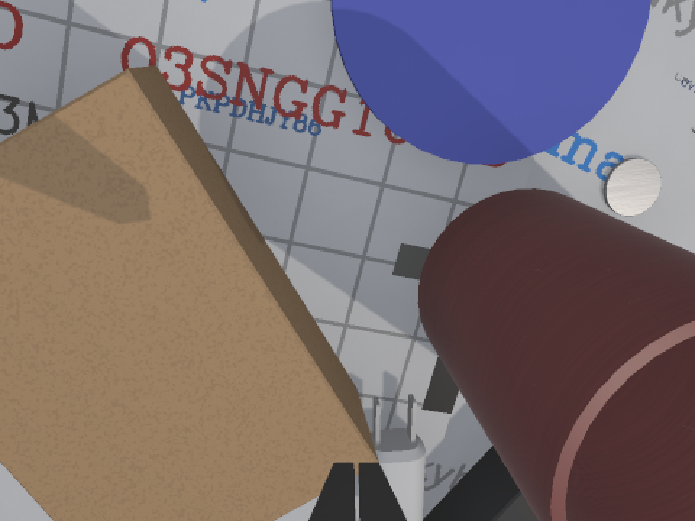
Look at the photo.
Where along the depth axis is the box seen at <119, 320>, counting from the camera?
0.166 m
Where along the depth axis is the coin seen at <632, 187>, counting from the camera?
0.225 m
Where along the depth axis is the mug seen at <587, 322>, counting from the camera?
0.133 m
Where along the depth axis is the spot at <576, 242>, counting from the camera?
0.163 m
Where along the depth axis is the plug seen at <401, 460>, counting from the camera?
0.223 m
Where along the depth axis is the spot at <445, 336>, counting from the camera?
0.194 m
